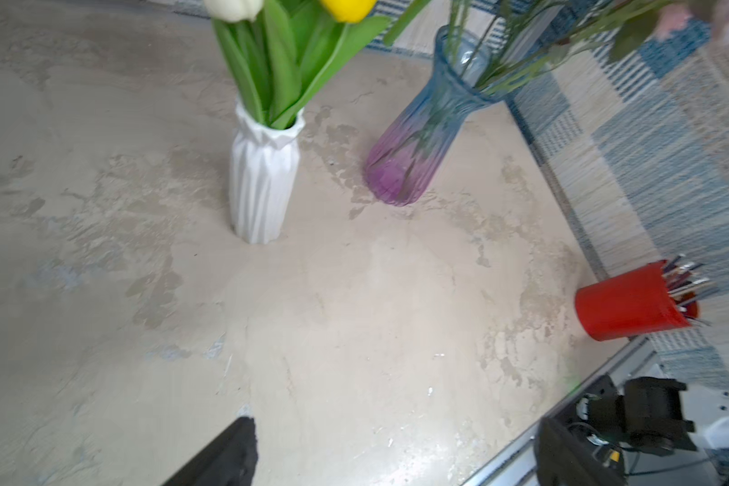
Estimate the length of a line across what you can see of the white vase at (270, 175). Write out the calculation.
Real span ≈ 5.7 cm
Opposite edges: (230, 170), (294, 179)
Span in the image = √((294 − 230)² + (179 − 170)²) = 65 px
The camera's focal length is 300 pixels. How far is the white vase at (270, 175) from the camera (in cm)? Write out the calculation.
Distance = focal length × real span ÷ span in the image = 300 × 5.7 ÷ 65 = 26.3 cm
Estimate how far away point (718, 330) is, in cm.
59.5
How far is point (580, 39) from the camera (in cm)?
29.7
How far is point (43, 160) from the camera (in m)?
0.32
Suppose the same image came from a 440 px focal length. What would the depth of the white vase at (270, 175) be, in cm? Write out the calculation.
Distance = focal length × real span ÷ span in the image = 440 × 5.7 ÷ 65 = 38.6 cm
